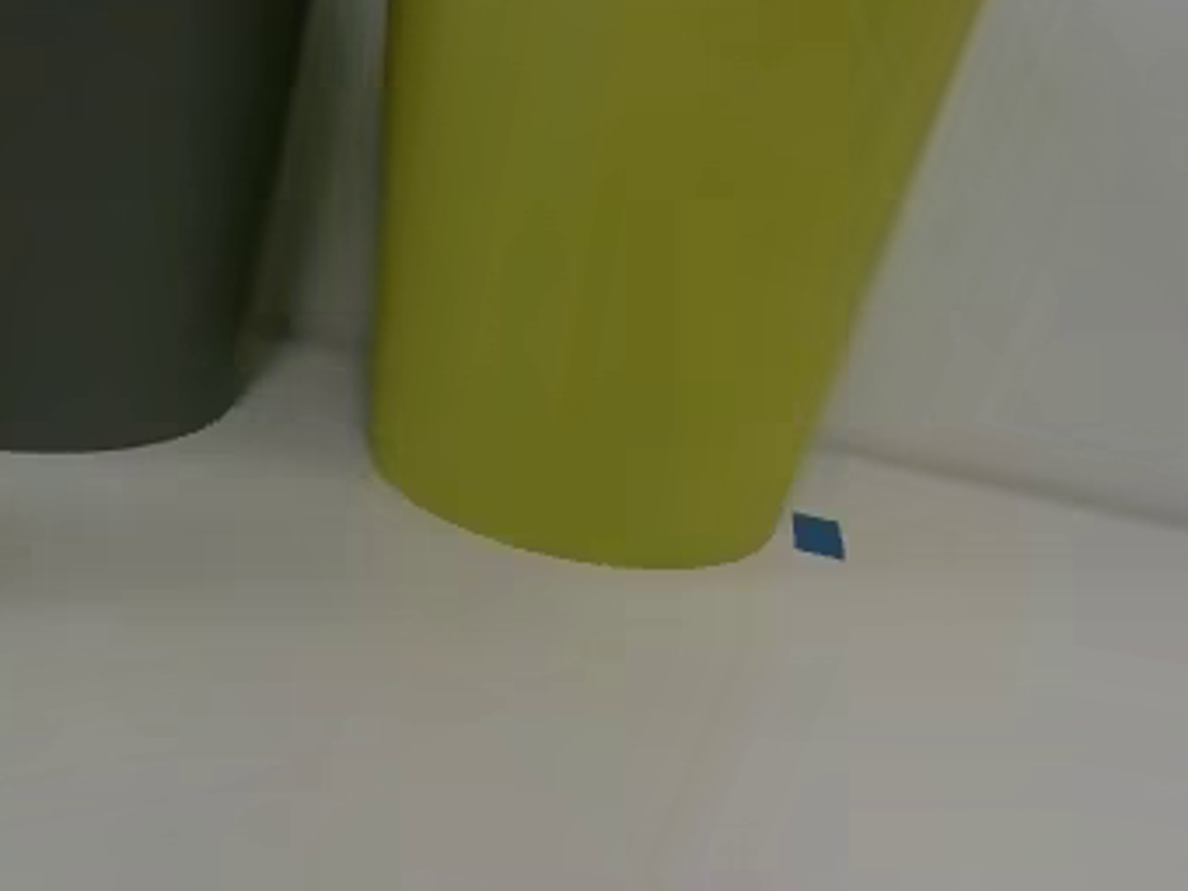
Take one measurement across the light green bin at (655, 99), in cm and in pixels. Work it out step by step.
Real span ≈ 16.1 cm
Opposite edges: (390, 104), (897, 206)
Apparent span = √((897 - 390)² + (206 - 104)²) = 517 px
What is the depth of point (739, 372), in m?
0.429
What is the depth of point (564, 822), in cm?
32.3
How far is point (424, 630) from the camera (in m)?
0.391
